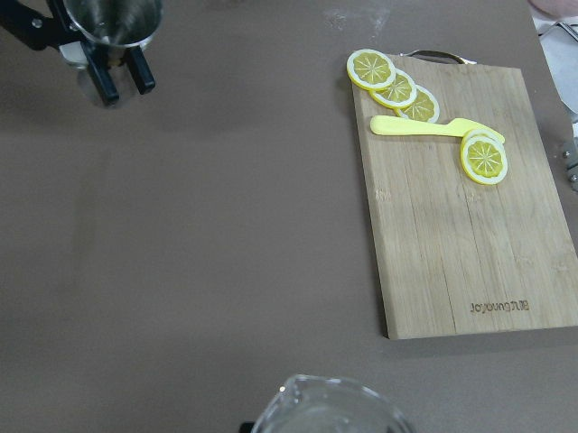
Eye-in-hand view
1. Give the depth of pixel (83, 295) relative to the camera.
~0.351 m.
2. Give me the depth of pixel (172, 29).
~0.461 m.
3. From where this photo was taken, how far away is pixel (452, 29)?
~0.569 m.
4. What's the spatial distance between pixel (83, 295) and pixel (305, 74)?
~0.329 m.
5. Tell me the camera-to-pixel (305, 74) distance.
~0.485 m.
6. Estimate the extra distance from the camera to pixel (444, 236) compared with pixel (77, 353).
~0.100 m.
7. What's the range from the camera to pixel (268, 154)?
~0.438 m.
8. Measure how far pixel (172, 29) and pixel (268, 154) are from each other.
~0.180 m.
